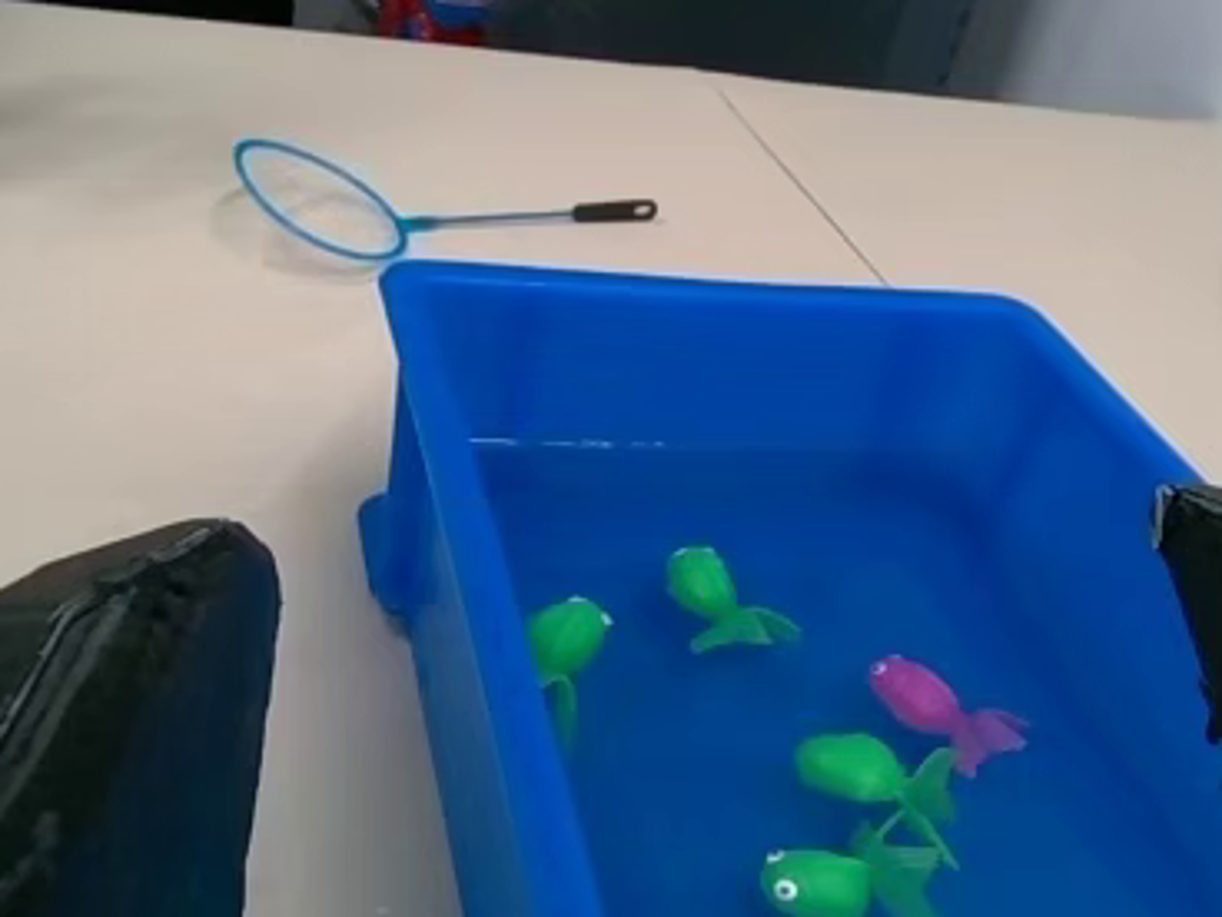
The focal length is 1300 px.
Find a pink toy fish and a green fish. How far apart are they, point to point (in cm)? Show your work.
Pink toy fish: at (921, 702), depth: about 32.0 cm
Green fish: at (702, 586), depth: about 33.3 cm
Difference across the image: about 6.0 cm
Depth difference = 33.3 - 32.0 = 1.3 cm
Distance = sqrt(difference across the image^2 + depth difference^2) = sqrt(6.0^2 + 1.3^2) = 6.1 cm
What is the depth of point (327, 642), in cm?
32.0
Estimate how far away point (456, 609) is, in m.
0.242
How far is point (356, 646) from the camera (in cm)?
31.9
